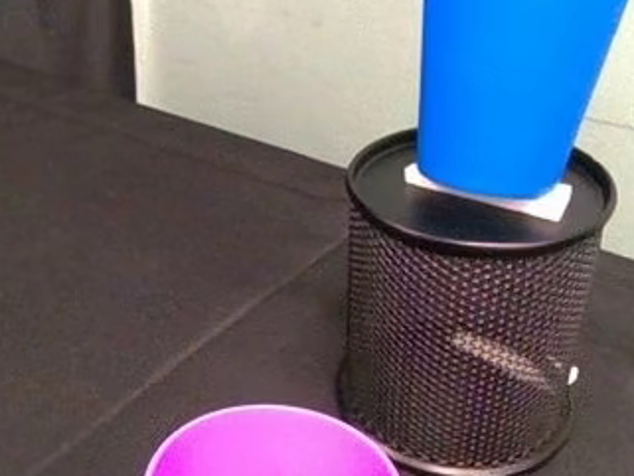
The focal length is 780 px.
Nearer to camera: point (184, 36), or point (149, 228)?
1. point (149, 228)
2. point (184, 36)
1

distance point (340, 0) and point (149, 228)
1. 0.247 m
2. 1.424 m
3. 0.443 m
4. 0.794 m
3

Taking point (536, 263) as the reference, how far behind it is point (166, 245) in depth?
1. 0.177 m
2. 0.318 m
1

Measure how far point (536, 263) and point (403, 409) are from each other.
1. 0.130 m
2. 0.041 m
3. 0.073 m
3

